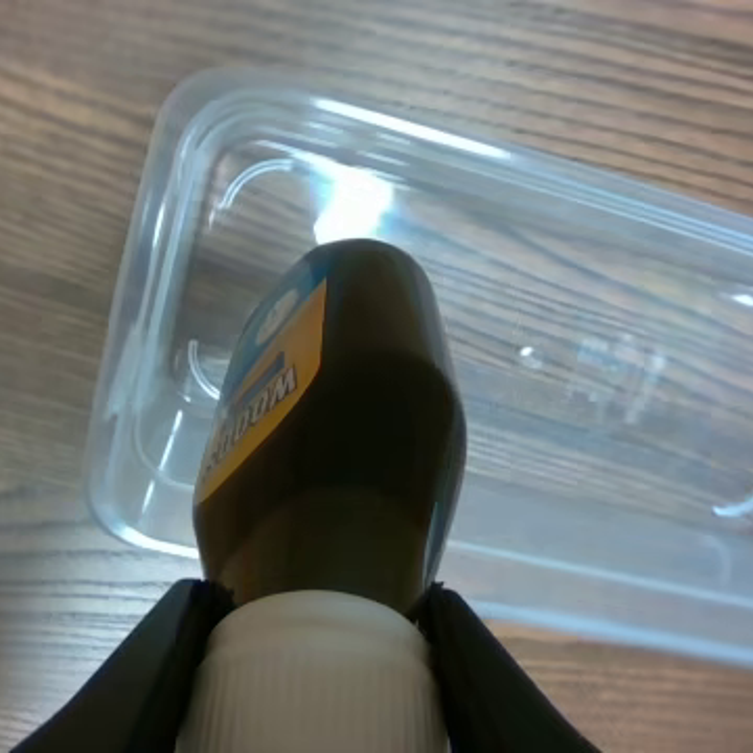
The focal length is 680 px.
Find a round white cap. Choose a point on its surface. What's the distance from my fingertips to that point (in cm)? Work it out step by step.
Where the fingertips would meet: pixel (304, 618), depth ≈ 9.5 cm
Round white cap: pixel (316, 682), depth ≈ 7.1 cm
Forward = object depth - fingertip depth = 7.1 - 9.5 = -2.4 cm
Right of the fingertips ≈ 0.2 cm
Down from the fingertips ≈ -0.2 cm
Distance = √(forward² + right² + down²) = √((-2.4)² + 0.2² + (-0.2)²) = 2.4 cm
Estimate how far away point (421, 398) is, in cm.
10.4
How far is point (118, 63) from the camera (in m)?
0.246
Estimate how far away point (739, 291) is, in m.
0.294
